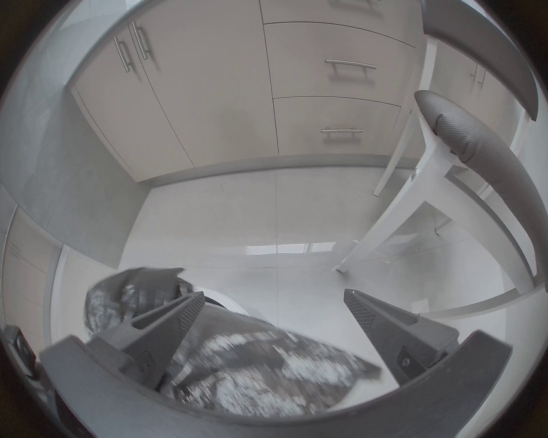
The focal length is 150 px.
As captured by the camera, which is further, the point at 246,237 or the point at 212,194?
the point at 212,194

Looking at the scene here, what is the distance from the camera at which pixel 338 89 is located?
1.094 feet

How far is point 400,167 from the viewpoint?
62.2cm

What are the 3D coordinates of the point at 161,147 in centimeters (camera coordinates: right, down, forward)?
(-46.3, -29.8, 48.2)

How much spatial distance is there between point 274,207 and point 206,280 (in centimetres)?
35.7

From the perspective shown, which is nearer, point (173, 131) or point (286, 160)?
point (173, 131)

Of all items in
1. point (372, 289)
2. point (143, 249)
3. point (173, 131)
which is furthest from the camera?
point (143, 249)

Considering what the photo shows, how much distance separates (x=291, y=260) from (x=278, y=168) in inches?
17.40

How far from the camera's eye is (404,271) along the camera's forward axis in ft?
1.25

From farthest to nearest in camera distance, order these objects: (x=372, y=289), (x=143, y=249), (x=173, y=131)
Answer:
(x=143, y=249), (x=173, y=131), (x=372, y=289)

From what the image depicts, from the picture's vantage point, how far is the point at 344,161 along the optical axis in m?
0.64

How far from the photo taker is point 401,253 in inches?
16.28

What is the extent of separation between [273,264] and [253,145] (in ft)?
1.42

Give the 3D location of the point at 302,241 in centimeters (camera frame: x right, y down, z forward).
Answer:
(9.4, 7.1, 48.5)

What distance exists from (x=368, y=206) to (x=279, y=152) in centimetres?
41.2

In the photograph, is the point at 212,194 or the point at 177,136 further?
the point at 212,194

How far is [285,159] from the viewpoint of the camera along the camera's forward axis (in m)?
0.65

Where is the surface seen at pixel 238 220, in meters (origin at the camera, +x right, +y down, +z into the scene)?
(-0.136, 0.002, 0.555)

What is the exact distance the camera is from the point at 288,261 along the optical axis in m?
0.45

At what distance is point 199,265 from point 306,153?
0.58 meters

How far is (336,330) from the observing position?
33.0 cm

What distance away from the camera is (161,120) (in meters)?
0.39

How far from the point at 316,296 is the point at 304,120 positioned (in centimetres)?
55.8
